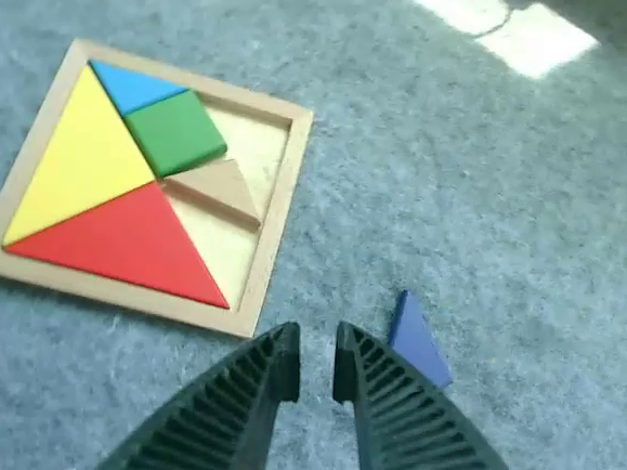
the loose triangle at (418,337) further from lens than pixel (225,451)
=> yep
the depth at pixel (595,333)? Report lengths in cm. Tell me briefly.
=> Pixel (595,333) sits 24.7 cm from the camera.
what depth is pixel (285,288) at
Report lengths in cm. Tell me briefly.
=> The distance between the lens and pixel (285,288) is 22.9 cm.
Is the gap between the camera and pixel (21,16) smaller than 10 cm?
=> nope
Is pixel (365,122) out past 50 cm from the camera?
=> nope
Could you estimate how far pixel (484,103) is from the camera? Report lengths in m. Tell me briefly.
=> The distance from the camera to pixel (484,103) is 0.277 m.
